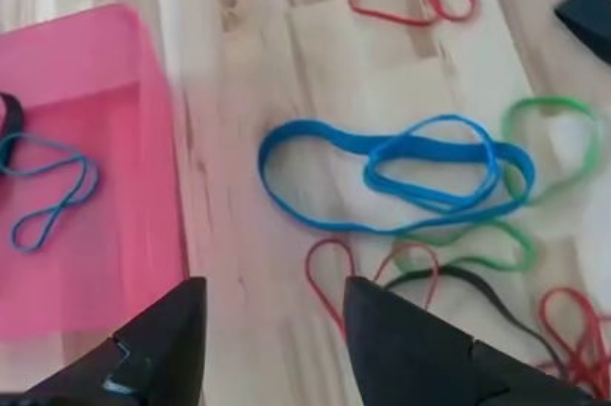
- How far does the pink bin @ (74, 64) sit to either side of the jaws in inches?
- 4.8in left.
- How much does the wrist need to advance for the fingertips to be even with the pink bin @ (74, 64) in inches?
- 9.4in.
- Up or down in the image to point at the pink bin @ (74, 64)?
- Up.
